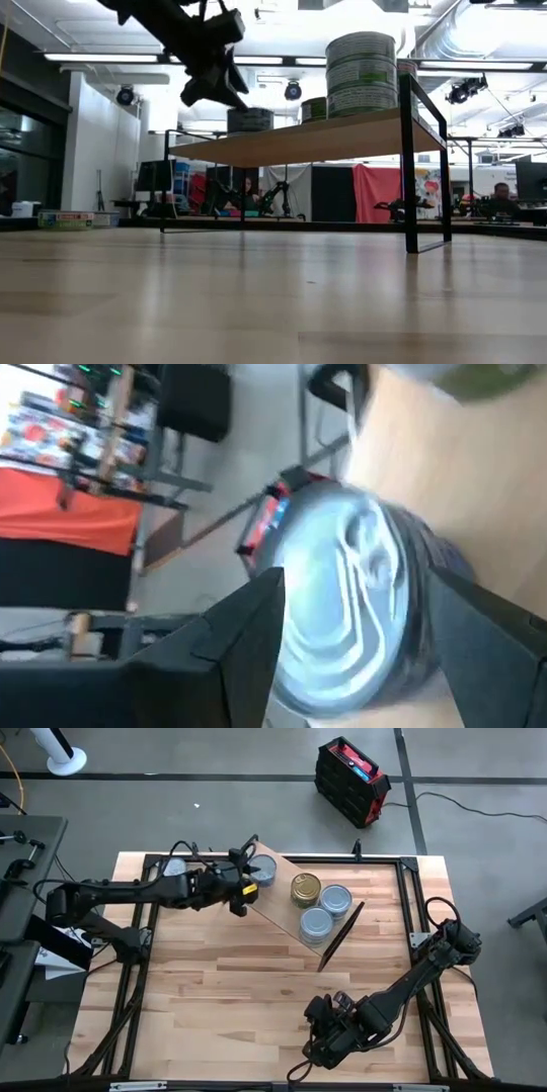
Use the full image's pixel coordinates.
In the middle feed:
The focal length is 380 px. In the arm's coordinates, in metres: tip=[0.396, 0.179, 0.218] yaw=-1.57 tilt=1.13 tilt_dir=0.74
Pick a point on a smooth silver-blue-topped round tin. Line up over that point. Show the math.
Smooth silver-blue-topped round tin: pixel (350, 603)
Where the gripper would land: (394, 590)
Gap right in the picture ≈ -0.017 m
Gap up in the picture ≈ -0.002 m
Picture right, in the arm's axes = (cos(yaw), sin(yaw)) = (cos(-1.57), sin(-1.57)) = (0.001, -1.000)
Picture up, in the arm's axes = (-sin(yaw), cos(yaw)) = (1.000, 0.001)
Move = gap right × picture right + gap up × picture up = -0.017 × (0.001, -1.000) + (-0.002) × (1.000, 0.001) = (-0.002, 0.017) m
New position = tip + move = (0.396, 0.179) + (-0.002, 0.017) = (0.394, 0.196) m
Length of the move = √((-0.002)² + 0.017²) = 0.017 m
Lined up before moving (within 0.02 m)? 0.017 < 0.02, so yes
